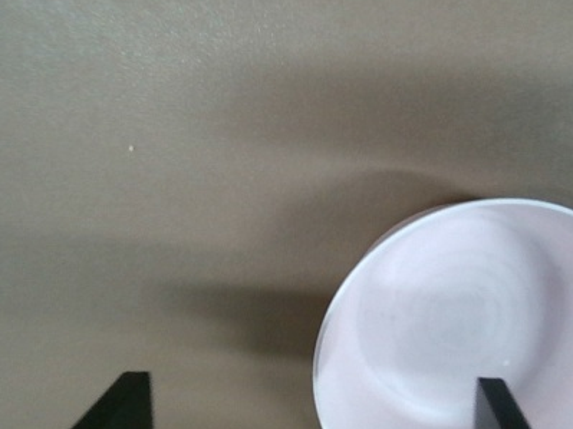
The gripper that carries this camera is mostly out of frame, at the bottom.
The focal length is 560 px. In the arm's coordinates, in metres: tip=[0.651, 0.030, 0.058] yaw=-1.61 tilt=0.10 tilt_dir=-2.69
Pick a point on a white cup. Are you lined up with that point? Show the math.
White cup: pixel (514, 290)
Spot straight below the gripper: (315, 378)
Offset right in the picture ~ 0.074 m
Offset up in the picture ~ 0.019 m
Picture right, in the arm's axes = (cos(yaw), sin(yaw)) = (cos(-1.61), sin(-1.61)) = (-0.039, -0.999)
Picture up, in the arm's axes = (-sin(yaw), cos(yaw)) = (0.999, -0.039)
Move = offset right * picture right + offset up * picture up = 0.074 * (-0.039, -0.999) + 0.019 * (0.999, -0.039) = (0.016, -0.075) m
Goal = tip + move = (0.651, 0.030) + (0.016, -0.075) = (0.667, -0.045) m
Distance to move = sqrt(0.016**2 + (-0.075)**2) = 0.077 m
Lined up (within 0.02 m)? 0.077 >= 0.02, so no
